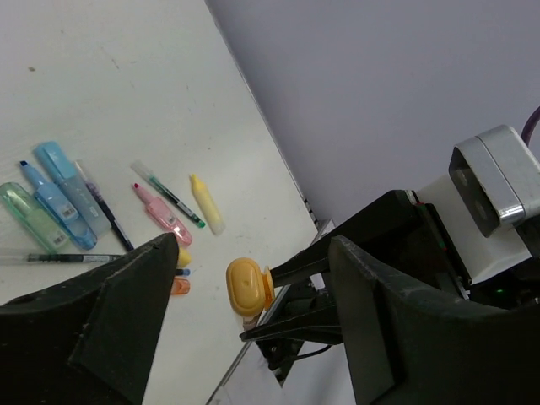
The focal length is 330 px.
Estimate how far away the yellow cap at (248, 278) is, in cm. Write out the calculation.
True span ≈ 2.6 cm
Endpoints: (245, 257), (255, 315)
Span in the image = sqrt((255 - 245)^2 + (315 - 257)^2) = 59 px
Depth = focal length * true span / span in the image = 330 * 2.6 / 59 = 14.5 cm
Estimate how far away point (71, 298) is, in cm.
7.7
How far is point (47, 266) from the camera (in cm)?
34.9
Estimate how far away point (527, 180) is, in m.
0.139
